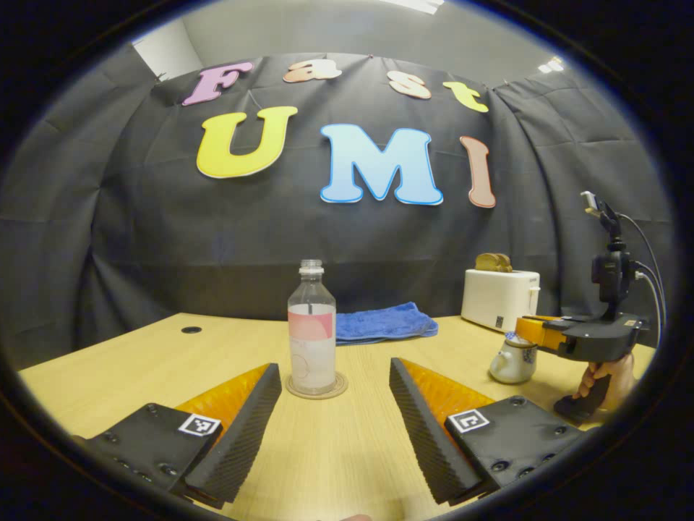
the surface at (x=241, y=429) → the surface at (x=285, y=215) length = 621mm
measured distance the surface at (x=335, y=97) to the surface at (x=412, y=154) = 385mm
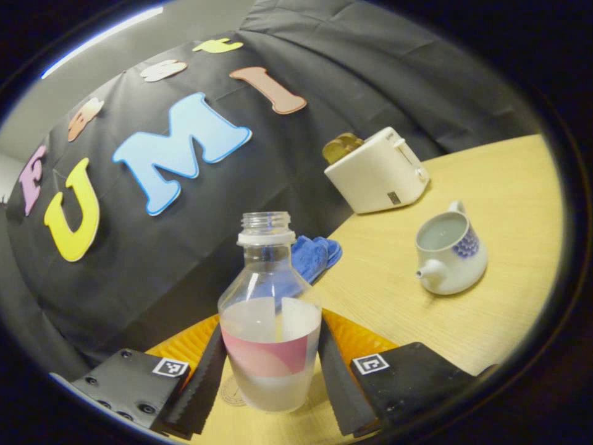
the surface at (x=348, y=152) → the surface at (x=353, y=191) length = 117mm
measured distance the surface at (x=299, y=94) to the surface at (x=252, y=122) = 255mm
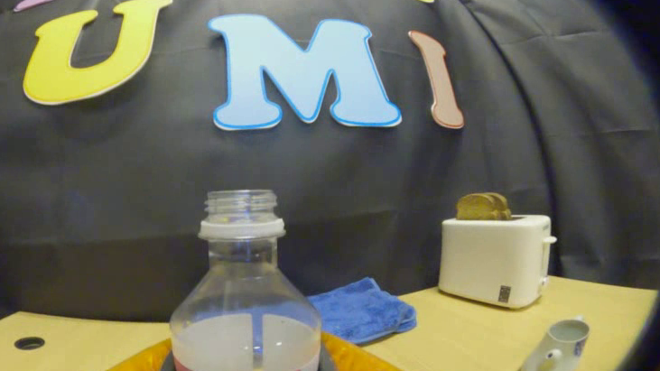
the surface at (x=300, y=37) → the surface at (x=425, y=47) length = 405mm
measured distance the surface at (x=15, y=77) to the surface at (x=51, y=195) = 347mm
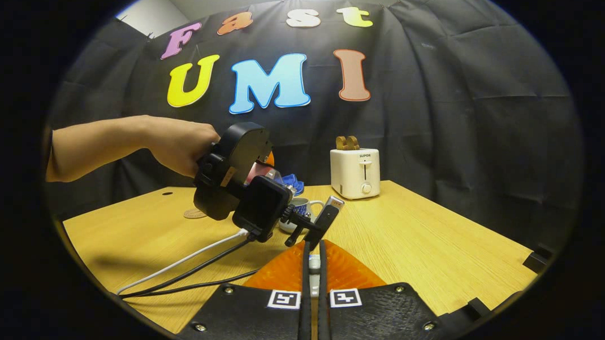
the surface at (x=391, y=121) → the surface at (x=396, y=113) length = 48mm
measured distance the surface at (x=376, y=180) to the surface at (x=372, y=292) = 488mm
